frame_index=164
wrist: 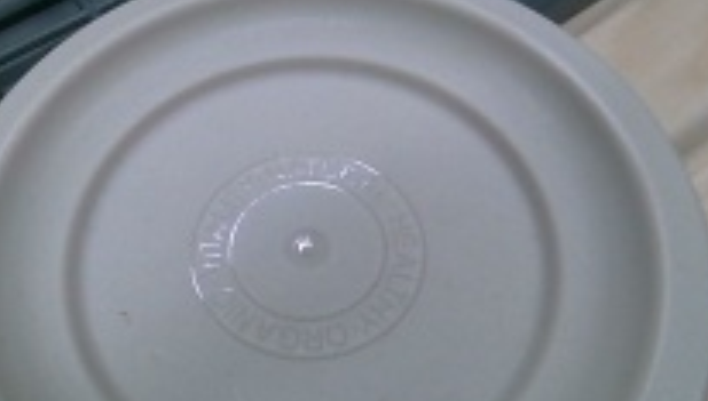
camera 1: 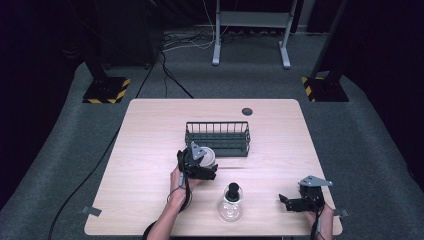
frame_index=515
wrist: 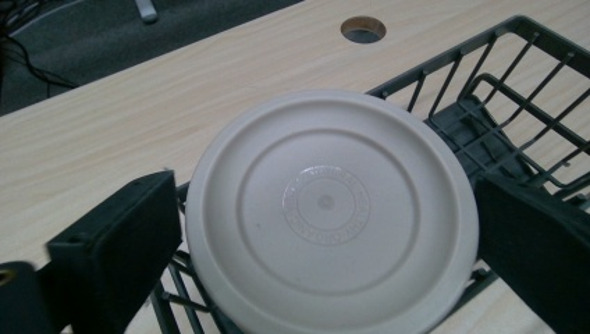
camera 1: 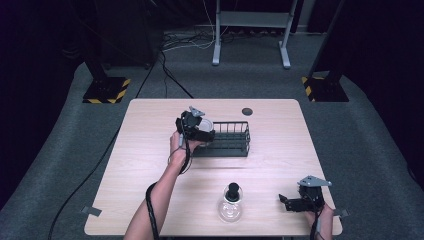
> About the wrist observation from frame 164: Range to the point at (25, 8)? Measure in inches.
around 6.8 inches
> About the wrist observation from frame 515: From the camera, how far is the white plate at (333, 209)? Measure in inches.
around 3.4 inches
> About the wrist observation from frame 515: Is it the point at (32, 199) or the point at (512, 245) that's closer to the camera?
the point at (512, 245)
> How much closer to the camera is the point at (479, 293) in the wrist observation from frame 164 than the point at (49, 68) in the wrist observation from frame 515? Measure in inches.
48.0 inches
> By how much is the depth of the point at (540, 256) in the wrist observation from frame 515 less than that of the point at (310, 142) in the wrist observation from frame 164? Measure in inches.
0.8 inches
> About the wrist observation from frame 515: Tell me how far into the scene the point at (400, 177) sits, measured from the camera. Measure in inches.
around 3.5 inches
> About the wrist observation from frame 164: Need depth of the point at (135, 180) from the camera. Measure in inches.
around 3.0 inches
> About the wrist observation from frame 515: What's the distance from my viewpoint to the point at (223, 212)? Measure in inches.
around 3.3 inches
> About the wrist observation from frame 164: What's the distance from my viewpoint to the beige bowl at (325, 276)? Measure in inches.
around 3.1 inches
